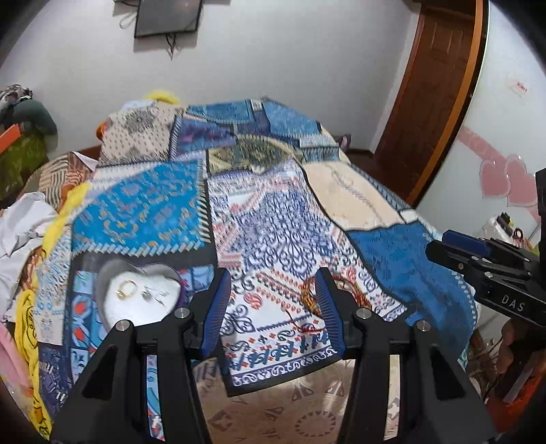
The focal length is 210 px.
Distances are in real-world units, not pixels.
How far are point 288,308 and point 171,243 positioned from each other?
0.555 feet

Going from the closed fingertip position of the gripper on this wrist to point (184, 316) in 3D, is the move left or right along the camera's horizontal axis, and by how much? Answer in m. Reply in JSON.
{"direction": "left", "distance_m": 0.036}

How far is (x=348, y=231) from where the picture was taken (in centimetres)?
26.1

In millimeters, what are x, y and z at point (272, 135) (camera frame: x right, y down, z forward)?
(-4, -275, 645)

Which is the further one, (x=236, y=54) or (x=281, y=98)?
(x=281, y=98)

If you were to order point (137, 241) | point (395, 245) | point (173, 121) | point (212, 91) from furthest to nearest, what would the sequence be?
point (212, 91), point (173, 121), point (395, 245), point (137, 241)

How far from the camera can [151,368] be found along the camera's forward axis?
0.439 feet

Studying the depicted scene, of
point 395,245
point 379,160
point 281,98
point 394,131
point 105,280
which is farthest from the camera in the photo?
point 379,160

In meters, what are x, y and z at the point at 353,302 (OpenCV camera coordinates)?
(0.036, 0.037, 0.086)

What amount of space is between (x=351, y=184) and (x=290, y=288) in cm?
28.2

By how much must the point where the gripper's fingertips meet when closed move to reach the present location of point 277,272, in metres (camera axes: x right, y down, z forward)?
(0.004, 0.016, 0.068)

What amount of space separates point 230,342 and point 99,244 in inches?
8.32

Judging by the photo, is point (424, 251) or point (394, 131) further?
point (394, 131)

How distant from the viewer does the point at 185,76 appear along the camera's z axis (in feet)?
3.428

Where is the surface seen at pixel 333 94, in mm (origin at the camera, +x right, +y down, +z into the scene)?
(516, -1083, 1516)

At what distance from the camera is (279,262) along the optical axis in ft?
0.676

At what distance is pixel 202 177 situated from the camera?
353 millimetres

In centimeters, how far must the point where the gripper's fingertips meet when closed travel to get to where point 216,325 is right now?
5.6

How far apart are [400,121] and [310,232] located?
208.4cm

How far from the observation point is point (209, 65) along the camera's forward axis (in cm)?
104.7

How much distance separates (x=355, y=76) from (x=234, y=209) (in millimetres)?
1854

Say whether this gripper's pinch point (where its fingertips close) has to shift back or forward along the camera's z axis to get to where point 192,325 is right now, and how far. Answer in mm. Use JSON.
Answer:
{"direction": "back", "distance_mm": 59}

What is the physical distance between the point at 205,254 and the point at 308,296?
0.135 metres

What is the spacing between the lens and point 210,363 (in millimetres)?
128

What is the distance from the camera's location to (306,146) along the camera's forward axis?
622 millimetres

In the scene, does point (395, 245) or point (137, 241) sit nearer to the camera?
point (137, 241)

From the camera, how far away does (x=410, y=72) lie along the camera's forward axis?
133.1 cm
